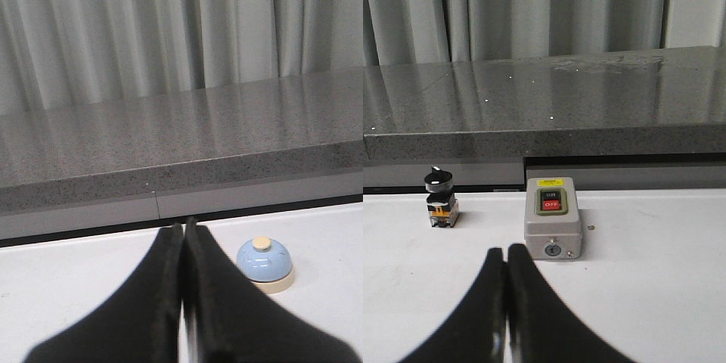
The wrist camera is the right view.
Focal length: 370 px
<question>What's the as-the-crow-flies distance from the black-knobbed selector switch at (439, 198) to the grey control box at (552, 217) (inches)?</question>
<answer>The distance is about 5.8 in.</answer>
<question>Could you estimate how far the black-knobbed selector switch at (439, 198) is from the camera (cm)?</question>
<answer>Around 45.1 cm.</answer>
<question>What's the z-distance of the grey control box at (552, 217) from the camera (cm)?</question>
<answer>The depth is 38.3 cm.</answer>
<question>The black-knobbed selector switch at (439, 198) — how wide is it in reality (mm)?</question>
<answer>Approximately 33 mm.</answer>
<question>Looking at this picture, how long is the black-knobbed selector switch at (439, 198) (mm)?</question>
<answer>I'd put the black-knobbed selector switch at (439, 198) at 77 mm.</answer>
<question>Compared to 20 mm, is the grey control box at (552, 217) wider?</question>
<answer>Yes.</answer>
